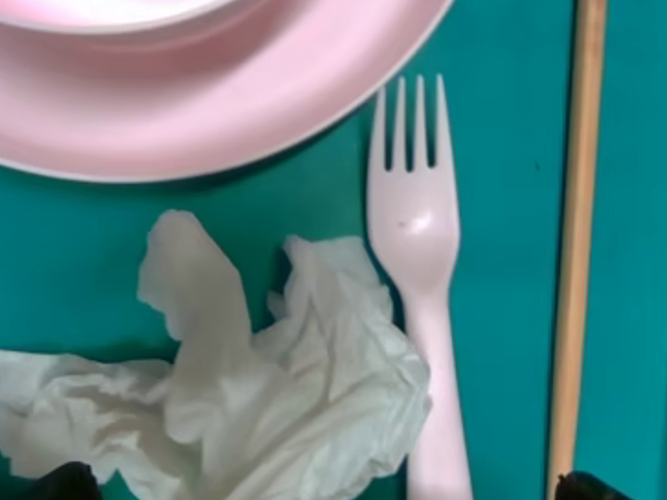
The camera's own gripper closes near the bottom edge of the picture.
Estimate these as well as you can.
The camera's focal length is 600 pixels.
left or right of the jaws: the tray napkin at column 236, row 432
Left
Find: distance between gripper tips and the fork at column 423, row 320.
Roughly 7.5 cm
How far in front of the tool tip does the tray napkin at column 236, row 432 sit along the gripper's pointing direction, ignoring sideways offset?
Roughly 3.1 cm
